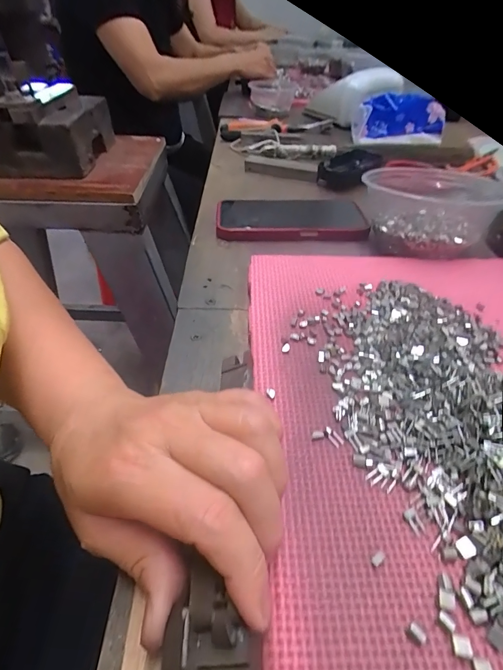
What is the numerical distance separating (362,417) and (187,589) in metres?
0.123

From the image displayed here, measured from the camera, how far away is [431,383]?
223mm

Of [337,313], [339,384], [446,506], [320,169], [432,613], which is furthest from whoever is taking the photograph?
[320,169]

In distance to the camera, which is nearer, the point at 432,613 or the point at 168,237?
the point at 432,613

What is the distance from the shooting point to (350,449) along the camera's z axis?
19.8 cm

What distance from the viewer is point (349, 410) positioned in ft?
0.701

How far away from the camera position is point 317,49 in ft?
3.791

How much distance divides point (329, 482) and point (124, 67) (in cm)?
97.8

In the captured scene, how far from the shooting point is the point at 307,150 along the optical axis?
593 millimetres

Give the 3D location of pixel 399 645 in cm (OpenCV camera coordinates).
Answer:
(5.7, 11.9, 13.9)

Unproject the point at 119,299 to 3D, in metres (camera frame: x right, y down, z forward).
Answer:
(-0.279, -0.075, 0.765)

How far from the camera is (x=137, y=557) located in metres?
0.146

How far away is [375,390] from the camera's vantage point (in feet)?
0.735

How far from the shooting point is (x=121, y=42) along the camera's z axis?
756 millimetres

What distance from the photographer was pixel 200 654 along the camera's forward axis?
0.424 feet

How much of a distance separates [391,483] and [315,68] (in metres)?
1.453

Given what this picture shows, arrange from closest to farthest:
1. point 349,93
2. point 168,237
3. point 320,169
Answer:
point 320,169 < point 349,93 < point 168,237

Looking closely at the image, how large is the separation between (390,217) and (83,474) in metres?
0.357

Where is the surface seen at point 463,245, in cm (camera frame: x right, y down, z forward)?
(19.8, -8.4, 33.8)

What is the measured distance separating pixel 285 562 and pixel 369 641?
4.1cm

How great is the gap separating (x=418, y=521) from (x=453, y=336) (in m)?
0.129

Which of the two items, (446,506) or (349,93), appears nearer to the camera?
(446,506)

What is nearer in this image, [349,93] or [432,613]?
[432,613]
